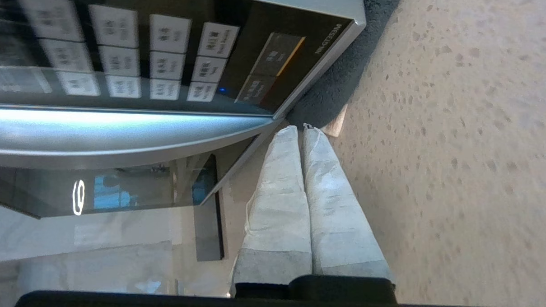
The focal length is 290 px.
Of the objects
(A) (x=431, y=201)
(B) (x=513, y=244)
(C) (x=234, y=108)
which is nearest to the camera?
(B) (x=513, y=244)

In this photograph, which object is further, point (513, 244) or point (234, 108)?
point (234, 108)

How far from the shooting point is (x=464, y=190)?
12.7 centimetres

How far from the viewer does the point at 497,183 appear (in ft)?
0.376

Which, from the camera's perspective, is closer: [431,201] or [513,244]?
[513,244]

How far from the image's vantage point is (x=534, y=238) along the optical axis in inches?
3.98

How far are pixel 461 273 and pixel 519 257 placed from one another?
2.9 cm

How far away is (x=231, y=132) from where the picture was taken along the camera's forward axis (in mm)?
197

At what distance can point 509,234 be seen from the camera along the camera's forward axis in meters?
0.108

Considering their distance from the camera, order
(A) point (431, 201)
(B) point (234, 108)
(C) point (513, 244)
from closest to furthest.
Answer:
(C) point (513, 244), (A) point (431, 201), (B) point (234, 108)

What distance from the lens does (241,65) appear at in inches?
6.32

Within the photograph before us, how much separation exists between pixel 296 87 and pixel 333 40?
4.2 cm

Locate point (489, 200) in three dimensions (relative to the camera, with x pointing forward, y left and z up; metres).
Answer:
(0.117, -0.087, -0.019)

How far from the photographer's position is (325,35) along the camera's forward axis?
0.498 ft

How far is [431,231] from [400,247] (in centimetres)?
2.2

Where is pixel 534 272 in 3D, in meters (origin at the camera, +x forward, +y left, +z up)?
(0.102, -0.091, -0.042)

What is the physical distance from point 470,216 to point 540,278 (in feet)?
0.098

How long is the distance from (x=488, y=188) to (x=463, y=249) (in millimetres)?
30

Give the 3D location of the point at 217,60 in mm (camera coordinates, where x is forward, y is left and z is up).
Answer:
(152, 29, 49)

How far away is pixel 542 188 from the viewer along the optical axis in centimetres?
9.8

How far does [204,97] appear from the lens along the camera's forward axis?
0.176m
